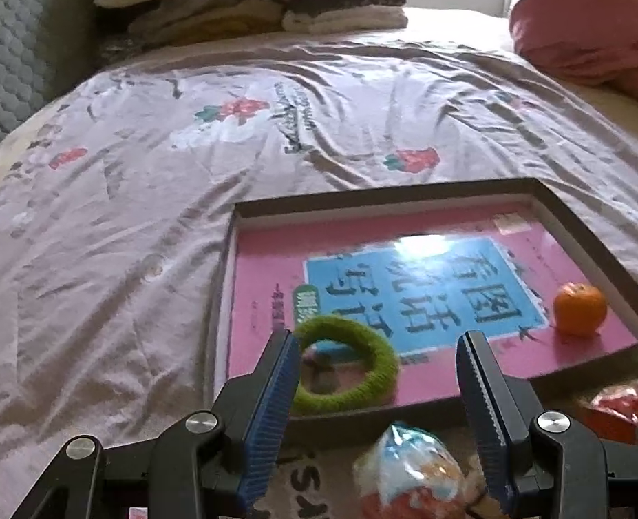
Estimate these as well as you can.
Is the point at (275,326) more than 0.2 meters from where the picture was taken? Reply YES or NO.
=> YES
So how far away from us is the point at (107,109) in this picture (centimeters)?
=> Somewhere near 65.9 centimeters.
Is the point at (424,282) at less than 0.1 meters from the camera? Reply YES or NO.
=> NO
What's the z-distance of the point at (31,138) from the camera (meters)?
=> Somewhere near 0.609 meters.
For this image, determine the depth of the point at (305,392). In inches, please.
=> It's 9.2 inches away.
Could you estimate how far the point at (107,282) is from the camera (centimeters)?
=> It's 33.8 centimeters away.
